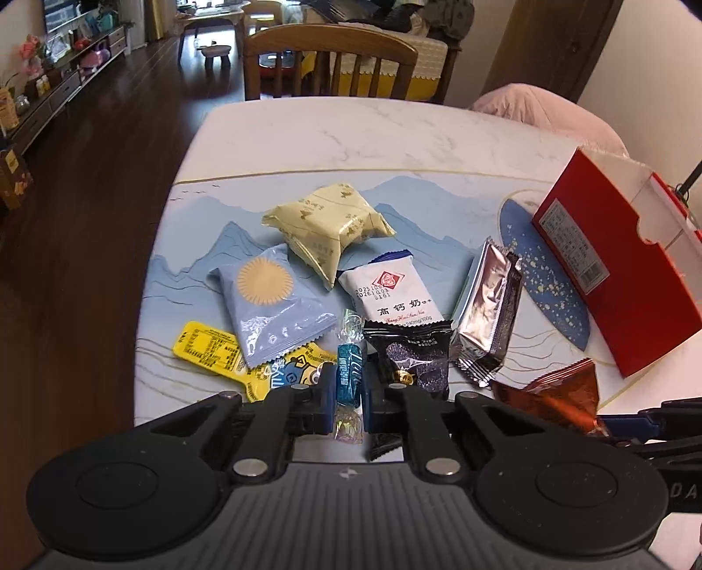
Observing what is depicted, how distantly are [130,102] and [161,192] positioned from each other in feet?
4.430

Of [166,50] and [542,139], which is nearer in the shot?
[542,139]

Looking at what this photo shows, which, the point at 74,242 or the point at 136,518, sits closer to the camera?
the point at 136,518

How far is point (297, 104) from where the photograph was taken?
0.385m

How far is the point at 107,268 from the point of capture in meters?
1.019

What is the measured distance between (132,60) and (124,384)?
12.078ft

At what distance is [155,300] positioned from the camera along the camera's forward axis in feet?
0.678

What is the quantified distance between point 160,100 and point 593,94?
8.498 ft

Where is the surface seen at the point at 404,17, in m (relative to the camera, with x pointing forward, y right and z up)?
(1.428, 0.341, 1.638)

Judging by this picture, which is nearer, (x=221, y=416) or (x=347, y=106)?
(x=221, y=416)

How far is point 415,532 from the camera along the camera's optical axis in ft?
0.139

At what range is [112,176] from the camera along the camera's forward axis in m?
1.299

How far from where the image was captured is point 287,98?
0.392m

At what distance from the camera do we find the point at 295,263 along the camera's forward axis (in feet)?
0.791

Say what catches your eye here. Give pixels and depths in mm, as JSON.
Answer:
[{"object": "yellow sachet", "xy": [206, 355], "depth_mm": 181}, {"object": "small teal twist-wrapped candy", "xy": [349, 382], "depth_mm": 133}, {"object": "bench", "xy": [329, 132], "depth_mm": 354}]

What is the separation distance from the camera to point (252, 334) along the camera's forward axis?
188 millimetres

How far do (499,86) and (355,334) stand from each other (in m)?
2.509

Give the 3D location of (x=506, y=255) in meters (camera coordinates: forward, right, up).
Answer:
(0.250, 0.133, 0.031)
